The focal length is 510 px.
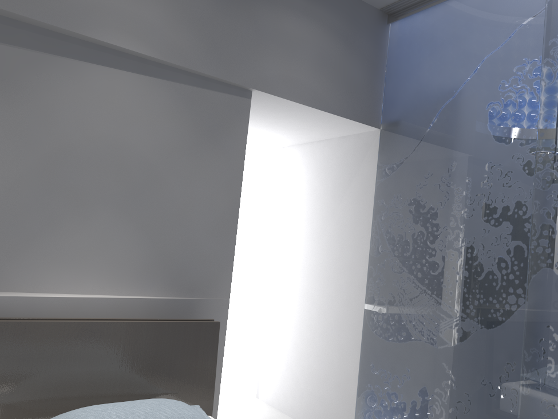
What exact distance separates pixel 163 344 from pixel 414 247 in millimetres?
1480

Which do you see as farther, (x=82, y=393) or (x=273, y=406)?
(x=273, y=406)

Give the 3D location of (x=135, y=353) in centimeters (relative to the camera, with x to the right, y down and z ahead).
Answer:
(-60, 60, 210)

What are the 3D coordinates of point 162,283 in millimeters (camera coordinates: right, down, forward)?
(-555, 351, 2406)

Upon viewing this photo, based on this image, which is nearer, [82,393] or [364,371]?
[82,393]

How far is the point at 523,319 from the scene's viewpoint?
2.30m

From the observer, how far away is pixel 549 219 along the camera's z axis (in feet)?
7.34

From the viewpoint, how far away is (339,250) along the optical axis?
3.41 m

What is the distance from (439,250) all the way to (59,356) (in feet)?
6.25

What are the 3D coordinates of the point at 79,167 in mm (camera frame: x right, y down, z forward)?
(-867, -181, 2193)

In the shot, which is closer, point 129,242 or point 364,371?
point 129,242

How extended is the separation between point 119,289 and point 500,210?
72.3 inches

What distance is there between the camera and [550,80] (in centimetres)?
231

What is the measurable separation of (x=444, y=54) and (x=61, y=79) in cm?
201

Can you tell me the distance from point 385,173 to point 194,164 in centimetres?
123

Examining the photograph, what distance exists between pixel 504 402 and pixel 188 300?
1.54 m

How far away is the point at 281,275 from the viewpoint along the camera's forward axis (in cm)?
392

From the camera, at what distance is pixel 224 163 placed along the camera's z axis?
2597 mm

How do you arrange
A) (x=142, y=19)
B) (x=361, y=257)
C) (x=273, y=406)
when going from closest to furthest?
(x=142, y=19) → (x=361, y=257) → (x=273, y=406)

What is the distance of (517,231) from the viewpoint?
238 centimetres

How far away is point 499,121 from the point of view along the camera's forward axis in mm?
2523

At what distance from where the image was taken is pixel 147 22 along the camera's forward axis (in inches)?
91.3

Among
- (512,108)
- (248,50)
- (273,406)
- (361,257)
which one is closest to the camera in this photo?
(512,108)
